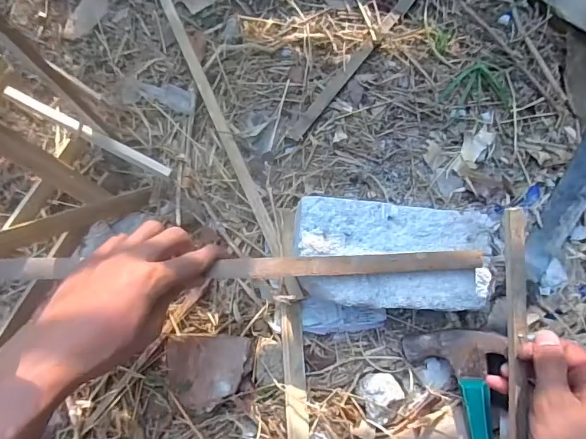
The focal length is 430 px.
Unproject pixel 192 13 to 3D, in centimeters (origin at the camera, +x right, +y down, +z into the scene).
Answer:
(-11.8, -24.3, 52.3)

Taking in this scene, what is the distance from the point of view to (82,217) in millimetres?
411

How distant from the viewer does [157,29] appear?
520 millimetres

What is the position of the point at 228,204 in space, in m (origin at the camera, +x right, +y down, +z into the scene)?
(-0.071, -0.016, 0.481)

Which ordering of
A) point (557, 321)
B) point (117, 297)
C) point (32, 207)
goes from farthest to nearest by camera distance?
point (557, 321)
point (32, 207)
point (117, 297)

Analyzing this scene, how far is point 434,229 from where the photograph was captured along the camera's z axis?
1.373ft

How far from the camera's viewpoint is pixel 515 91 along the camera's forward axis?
0.511 metres

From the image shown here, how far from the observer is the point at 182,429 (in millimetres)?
436

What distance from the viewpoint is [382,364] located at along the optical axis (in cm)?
45.4

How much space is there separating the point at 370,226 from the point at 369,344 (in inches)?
5.44

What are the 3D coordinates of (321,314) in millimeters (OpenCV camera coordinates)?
(32, 103, 463)

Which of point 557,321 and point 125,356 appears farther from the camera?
point 557,321

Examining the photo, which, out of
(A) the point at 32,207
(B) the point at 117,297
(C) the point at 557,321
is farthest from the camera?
(C) the point at 557,321

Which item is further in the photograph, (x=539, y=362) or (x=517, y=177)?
(x=517, y=177)

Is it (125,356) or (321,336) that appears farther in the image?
(321,336)

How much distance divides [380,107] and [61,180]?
1.111ft

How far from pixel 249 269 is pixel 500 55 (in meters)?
0.398

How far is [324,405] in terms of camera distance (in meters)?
0.439

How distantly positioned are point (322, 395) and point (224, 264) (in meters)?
0.184

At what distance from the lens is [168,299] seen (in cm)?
33.4

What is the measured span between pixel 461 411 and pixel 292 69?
41.3cm

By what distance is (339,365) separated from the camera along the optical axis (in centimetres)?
45.6

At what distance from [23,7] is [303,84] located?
13.26 inches
